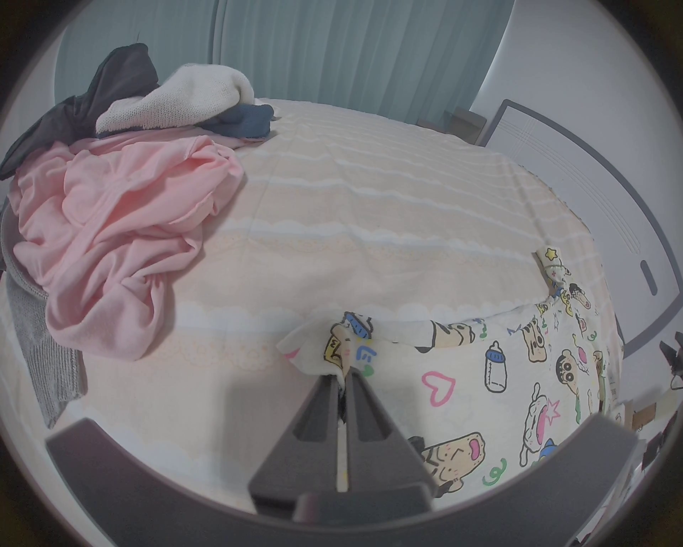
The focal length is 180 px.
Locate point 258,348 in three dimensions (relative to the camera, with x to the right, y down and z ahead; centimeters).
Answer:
(-4.3, 3.9, 8.6)

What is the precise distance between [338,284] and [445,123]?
1.741 meters

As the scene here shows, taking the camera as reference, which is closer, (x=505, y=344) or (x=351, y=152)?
(x=505, y=344)

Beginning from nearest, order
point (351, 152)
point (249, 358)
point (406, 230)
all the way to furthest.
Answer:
point (249, 358) < point (406, 230) < point (351, 152)

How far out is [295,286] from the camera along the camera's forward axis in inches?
4.38

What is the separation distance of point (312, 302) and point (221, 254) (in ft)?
0.239

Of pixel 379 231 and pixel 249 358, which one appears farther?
pixel 379 231

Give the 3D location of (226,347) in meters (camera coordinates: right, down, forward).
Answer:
(-0.060, 0.038, 0.083)

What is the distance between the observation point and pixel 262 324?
94 mm

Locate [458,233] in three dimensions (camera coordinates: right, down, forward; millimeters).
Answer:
(139, -47, 193)

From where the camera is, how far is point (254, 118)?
198mm

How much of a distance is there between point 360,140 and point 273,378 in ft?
1.414

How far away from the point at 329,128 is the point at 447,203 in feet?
1.048

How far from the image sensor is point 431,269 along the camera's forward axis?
0.476 ft

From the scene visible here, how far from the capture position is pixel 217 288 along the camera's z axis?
3.93 inches

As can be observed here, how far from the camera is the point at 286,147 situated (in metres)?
0.240

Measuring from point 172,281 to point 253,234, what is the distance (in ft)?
0.218

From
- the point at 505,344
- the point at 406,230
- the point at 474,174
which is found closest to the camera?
the point at 505,344

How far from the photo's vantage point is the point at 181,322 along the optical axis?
83mm

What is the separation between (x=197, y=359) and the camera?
0.075 metres

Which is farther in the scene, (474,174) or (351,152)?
(474,174)

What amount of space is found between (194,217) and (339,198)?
0.130 meters

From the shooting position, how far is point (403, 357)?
95 millimetres
